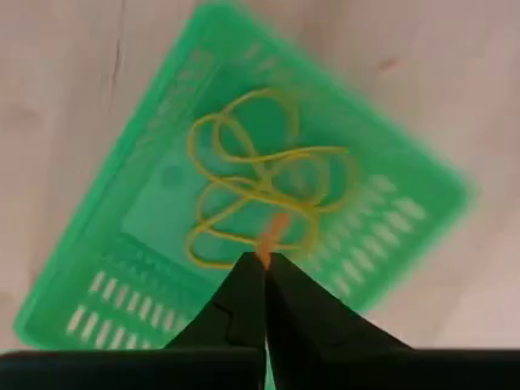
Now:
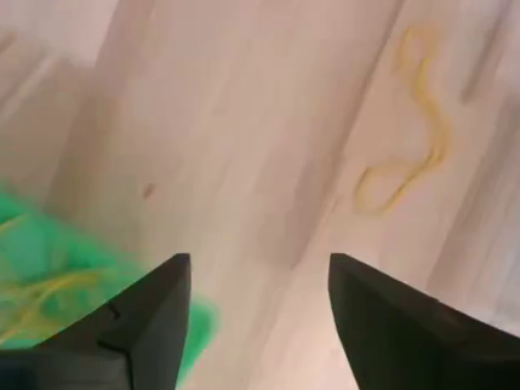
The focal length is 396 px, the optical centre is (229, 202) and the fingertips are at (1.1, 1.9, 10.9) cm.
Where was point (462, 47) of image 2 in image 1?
out of view
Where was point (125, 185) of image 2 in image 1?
[360, 59]
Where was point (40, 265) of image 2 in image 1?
[275, 138]
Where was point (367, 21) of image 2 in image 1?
out of view
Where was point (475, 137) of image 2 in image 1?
out of view
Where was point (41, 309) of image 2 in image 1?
[273, 181]
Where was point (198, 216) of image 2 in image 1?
[431, 96]
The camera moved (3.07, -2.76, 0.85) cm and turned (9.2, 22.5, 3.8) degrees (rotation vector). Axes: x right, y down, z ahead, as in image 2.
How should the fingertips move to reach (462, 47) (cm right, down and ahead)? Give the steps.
Same point in image 1: out of view, so can't triangulate
Depth ~ 24.4 cm
Right of the camera ~ 14.5 cm
Down from the camera ~ -9.7 cm
Offset = (right, down, depth) - fingertips = (14.5, -9.7, 24.4) - (1.1, 1.9, 10.9) = (13.4, -11.6, 13.5) cm
Between the fingers? no
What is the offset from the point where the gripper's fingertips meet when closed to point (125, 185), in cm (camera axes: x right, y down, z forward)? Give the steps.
Same point in image 1: (360, 59)
Lens distortion: small
With the camera's turn undone = (360, 59) rotated by (-9.2, -22.5, -3.8) degrees = (191, 130)
Disparity in x = 191 - 125 = 66 px
Pixels from centre = 191 - 229 = -38 px
Depth = (focal length * move right - pixels from centre * move ahead) / disparity = (396 * 3.07 - (-38) * 0.85) / 66 = (1215.72 - (-32.3)) / 66 = 1248.02 / 66 = 18.9 cm
Right of the camera = (x - centre x) * depth / focal length = (125 - 229) * 18.9 / 396 = -5.0 cm
Down from the camera = (y - centre y) * depth / focal length = (185 - 202) * 18.9 / 396 = -0.8 cm
Offset = (right, down, depth) - fingertips = (-5.0, -0.8, 18.9) - (1.1, 1.9, 10.9) = (-6.1, -2.7, 8.0) cm
Between the fingers? no
